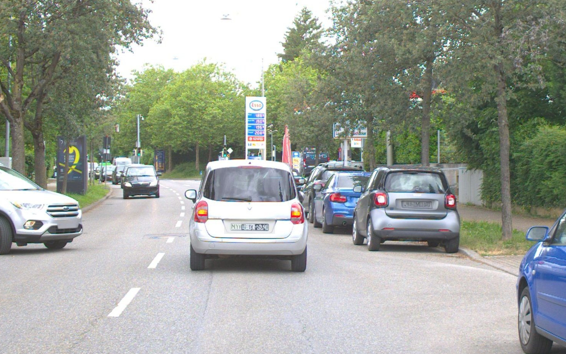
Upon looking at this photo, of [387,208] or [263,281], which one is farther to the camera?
[387,208]

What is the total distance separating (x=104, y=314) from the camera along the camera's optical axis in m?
13.2

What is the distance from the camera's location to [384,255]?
2212 centimetres

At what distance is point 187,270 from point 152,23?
941 inches

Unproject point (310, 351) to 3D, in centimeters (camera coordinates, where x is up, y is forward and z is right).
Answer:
(-140, 1061, 22)

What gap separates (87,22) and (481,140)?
1281cm

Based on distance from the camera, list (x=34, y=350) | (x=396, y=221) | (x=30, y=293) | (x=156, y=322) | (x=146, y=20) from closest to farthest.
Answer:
(x=34, y=350) < (x=156, y=322) < (x=30, y=293) < (x=396, y=221) < (x=146, y=20)

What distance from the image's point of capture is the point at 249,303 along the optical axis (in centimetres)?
1401

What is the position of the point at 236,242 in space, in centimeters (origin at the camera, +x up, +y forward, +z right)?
(-87, 1745, -63)

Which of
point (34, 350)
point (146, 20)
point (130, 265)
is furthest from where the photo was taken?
point (146, 20)

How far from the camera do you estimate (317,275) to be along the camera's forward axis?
17718 millimetres

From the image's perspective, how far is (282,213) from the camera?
57.5ft

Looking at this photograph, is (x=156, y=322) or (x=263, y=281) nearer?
(x=156, y=322)

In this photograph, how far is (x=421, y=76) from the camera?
36.0 meters

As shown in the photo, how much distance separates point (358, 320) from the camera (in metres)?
12.7

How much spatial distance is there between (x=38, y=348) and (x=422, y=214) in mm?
13192

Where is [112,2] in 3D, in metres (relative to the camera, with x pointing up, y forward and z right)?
(5.28, 40.04, -5.21)

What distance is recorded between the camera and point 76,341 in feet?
36.8

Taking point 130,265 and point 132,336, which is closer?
point 132,336

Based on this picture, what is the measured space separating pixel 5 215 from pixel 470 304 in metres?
11.2

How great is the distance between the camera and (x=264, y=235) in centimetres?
1742

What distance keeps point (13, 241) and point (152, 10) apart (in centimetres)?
1909

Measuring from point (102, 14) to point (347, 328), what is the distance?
29.2 metres
